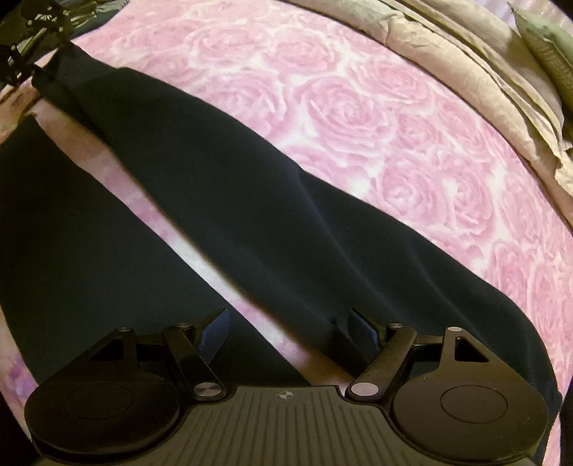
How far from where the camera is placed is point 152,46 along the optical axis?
28.3cm

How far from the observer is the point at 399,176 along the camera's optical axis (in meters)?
0.25

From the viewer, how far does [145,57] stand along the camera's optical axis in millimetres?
273

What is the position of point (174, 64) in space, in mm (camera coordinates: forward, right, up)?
(271, -133, 232)

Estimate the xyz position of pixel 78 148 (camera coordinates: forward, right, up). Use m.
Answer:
(0.208, -0.206, 0.100)

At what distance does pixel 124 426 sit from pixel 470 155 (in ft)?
1.37

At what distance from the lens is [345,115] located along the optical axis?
0.27 m

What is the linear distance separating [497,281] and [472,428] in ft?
0.94

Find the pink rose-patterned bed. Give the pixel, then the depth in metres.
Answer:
(358, 108), 0.277 metres

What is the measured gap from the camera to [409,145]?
0.27m

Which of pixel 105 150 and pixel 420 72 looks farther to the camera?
pixel 420 72

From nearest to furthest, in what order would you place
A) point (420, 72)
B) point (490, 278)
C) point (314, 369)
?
point (314, 369) → point (490, 278) → point (420, 72)

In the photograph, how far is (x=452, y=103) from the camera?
0.32 m

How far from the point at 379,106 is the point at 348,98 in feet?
0.14

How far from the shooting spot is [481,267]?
23.2 cm

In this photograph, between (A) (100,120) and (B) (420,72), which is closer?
(A) (100,120)

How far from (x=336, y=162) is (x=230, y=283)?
6.07 inches

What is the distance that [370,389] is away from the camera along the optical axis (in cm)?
5.4
